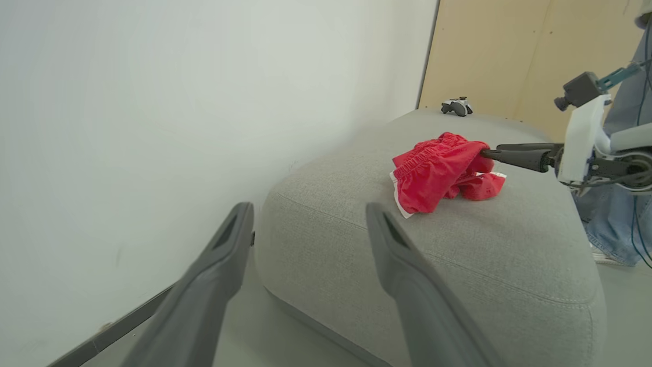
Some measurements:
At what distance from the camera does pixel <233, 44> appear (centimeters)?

65.5 centimeters.

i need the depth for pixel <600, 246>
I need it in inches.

38.1 inches.

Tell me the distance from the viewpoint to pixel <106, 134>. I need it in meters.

0.496 meters.

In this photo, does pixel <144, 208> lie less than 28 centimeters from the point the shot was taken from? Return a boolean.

False

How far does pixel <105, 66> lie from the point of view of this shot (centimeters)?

46.1 centimeters.

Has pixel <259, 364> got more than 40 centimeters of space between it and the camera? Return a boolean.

True

